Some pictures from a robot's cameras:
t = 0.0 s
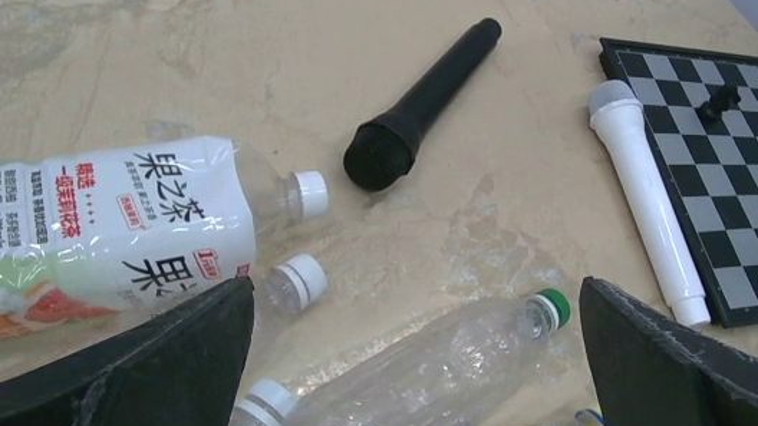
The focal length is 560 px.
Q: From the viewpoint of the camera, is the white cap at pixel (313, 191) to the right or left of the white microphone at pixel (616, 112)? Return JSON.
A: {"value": "left"}
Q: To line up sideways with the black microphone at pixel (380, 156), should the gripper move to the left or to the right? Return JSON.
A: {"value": "left"}
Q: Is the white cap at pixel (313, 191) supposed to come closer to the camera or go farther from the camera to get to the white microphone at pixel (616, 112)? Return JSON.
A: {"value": "farther"}
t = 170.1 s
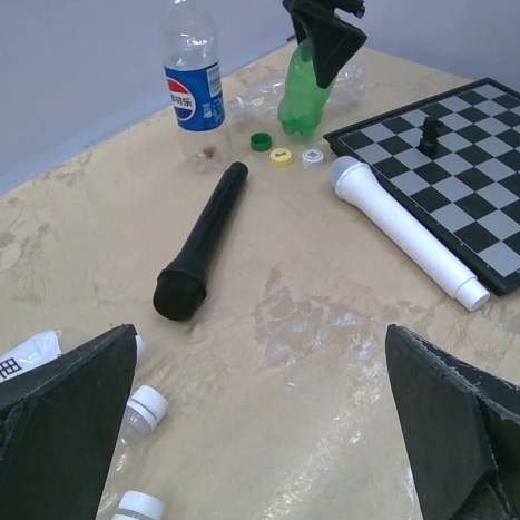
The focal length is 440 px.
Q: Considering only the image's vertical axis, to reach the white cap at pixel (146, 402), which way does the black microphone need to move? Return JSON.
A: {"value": "down"}
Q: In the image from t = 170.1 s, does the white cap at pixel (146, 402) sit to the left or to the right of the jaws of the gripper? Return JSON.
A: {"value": "left"}
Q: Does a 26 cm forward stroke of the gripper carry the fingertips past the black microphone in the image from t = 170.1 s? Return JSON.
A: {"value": true}
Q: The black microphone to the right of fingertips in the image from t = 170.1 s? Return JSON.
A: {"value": false}
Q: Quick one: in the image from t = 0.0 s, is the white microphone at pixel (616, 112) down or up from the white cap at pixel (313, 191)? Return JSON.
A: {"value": "up"}
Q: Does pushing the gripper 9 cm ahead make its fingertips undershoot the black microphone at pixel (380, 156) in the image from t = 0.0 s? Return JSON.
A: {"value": true}
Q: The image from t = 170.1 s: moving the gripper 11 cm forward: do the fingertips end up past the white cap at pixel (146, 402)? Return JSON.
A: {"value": true}
